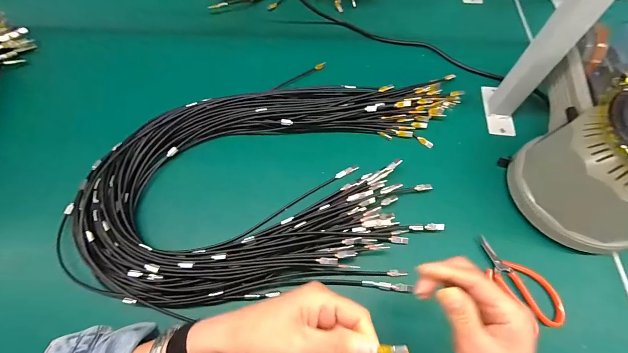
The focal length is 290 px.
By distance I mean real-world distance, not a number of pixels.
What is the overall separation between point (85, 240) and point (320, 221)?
0.296 metres

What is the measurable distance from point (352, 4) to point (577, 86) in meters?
0.432

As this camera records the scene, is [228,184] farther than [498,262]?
Yes

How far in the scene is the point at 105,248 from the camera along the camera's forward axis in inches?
14.23

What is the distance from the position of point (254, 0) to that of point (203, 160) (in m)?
0.388

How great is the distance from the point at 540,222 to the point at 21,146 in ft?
3.029

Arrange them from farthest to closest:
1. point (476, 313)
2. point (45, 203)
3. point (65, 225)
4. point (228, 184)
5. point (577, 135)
point (45, 203) → point (228, 184) → point (65, 225) → point (577, 135) → point (476, 313)

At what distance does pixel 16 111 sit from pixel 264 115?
522mm

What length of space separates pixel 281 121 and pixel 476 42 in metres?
0.469

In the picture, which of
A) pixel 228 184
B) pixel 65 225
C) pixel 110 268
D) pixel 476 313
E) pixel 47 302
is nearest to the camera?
pixel 476 313

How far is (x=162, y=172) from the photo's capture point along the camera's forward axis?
0.442m

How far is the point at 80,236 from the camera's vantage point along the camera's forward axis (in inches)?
14.35

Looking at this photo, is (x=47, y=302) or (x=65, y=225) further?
(x=47, y=302)

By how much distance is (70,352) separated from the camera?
0.869 feet

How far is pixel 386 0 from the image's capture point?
2.071ft

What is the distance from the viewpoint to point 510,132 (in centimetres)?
44.8

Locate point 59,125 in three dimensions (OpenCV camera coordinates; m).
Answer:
(-0.613, -0.122, 0.692)

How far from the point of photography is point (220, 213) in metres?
0.523

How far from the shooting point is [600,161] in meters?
0.293

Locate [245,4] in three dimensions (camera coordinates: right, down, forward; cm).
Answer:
(-14.9, -37.1, 62.3)

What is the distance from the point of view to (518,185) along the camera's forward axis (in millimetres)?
382

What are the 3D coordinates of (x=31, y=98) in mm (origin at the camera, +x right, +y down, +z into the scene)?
(-586, -161, 599)

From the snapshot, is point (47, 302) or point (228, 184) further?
point (47, 302)
